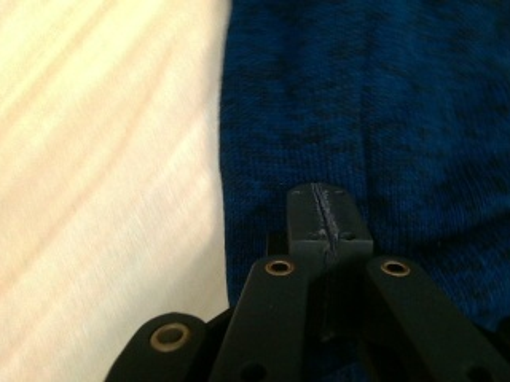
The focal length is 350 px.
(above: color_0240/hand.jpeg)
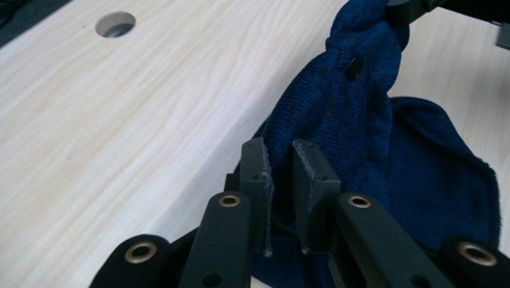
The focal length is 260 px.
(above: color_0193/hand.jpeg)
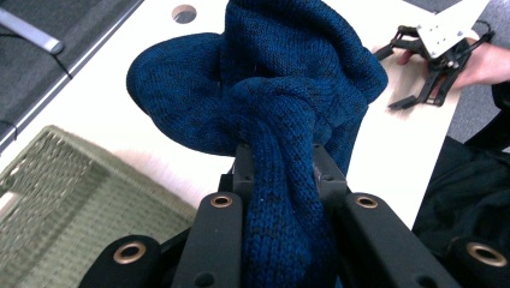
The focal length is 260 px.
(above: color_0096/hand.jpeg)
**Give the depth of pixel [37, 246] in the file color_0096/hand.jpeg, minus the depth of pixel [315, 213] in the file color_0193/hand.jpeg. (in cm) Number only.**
28.7

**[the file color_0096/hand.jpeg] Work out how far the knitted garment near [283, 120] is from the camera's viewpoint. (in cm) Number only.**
8.9

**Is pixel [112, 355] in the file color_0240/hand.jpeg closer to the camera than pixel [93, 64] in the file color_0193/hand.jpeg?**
yes

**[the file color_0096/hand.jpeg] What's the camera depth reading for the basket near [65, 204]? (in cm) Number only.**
38.3

